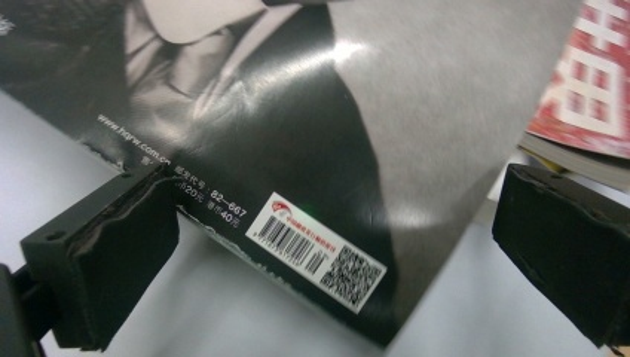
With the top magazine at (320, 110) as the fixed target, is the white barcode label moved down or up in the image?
up
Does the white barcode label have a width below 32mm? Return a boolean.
true
